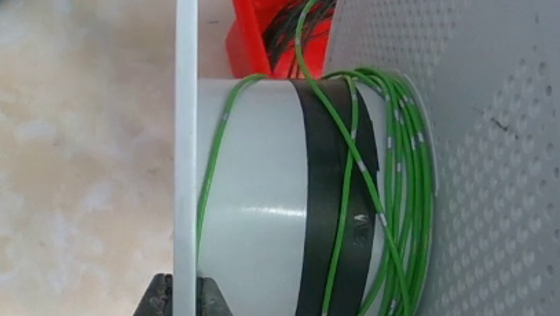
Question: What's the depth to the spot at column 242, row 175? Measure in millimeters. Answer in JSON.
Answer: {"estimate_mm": 152}

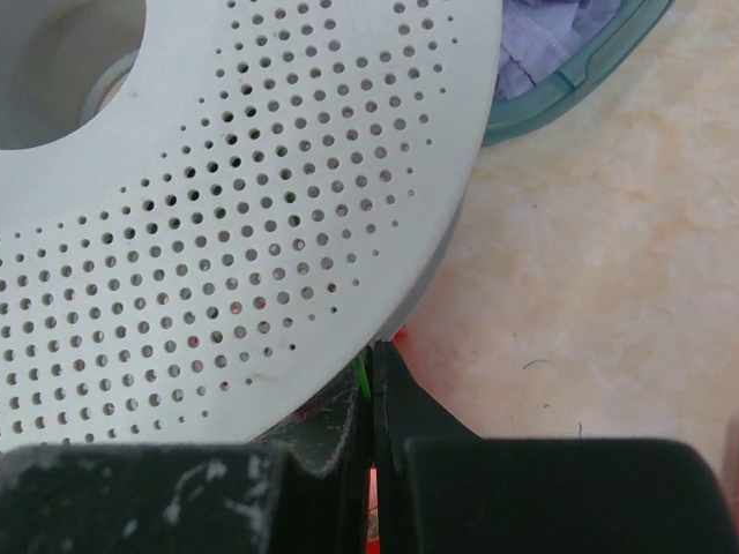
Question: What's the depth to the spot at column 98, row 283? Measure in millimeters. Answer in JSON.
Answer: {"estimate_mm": 98}

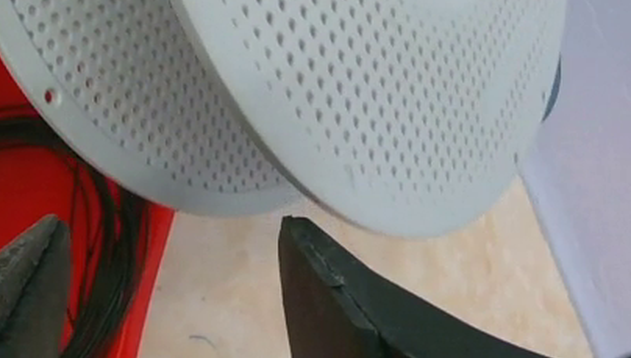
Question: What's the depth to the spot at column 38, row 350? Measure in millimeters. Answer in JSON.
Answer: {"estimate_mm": 115}

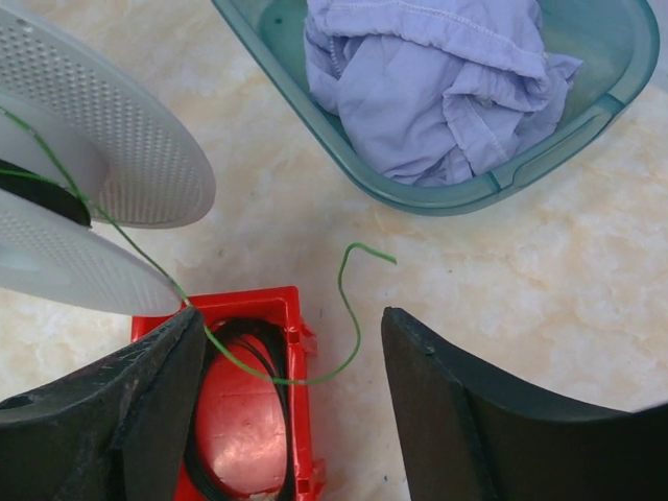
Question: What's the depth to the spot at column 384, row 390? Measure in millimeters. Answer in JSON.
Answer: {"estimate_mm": 351}

